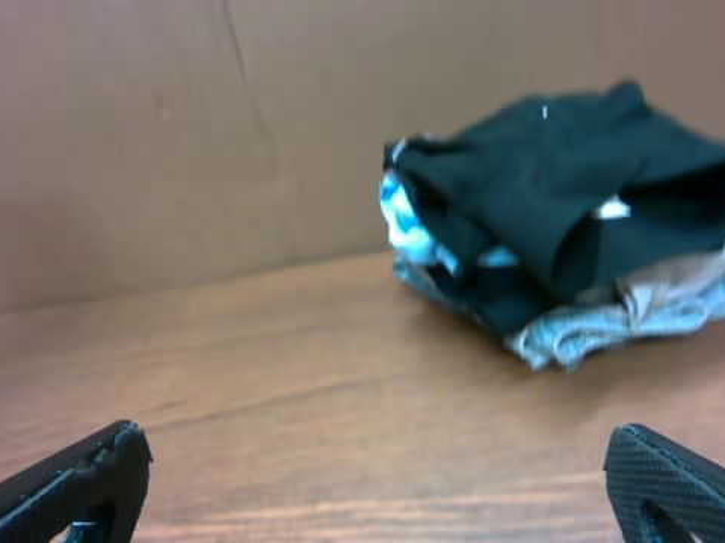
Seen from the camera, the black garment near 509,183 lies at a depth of thirteen inches.
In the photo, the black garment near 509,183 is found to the right of the gripper.
